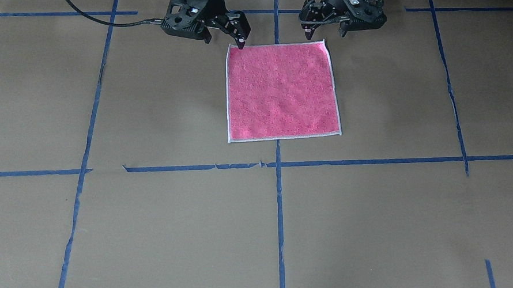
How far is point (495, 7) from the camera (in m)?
1.034
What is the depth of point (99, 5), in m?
0.977
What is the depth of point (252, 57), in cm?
93.3
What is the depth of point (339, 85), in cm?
91.8
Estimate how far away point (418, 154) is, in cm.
85.4
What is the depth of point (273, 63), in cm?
93.3
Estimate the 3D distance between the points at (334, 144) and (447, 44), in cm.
39.0
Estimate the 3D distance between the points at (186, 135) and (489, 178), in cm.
65.1
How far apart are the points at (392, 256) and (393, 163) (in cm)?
18.7
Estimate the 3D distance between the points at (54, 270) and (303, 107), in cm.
57.1
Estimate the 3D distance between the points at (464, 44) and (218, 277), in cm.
77.2
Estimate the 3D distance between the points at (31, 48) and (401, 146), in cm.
87.3
